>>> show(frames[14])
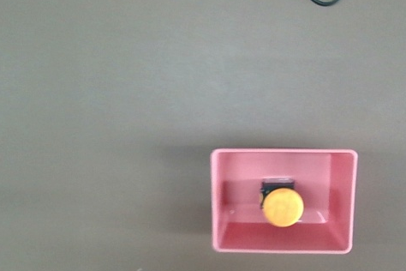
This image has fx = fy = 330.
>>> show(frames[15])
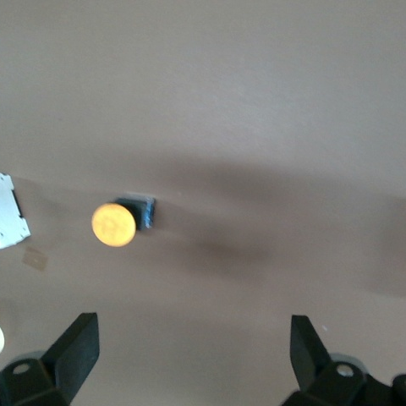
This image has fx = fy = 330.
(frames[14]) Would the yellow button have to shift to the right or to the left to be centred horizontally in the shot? Left
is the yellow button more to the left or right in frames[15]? Left
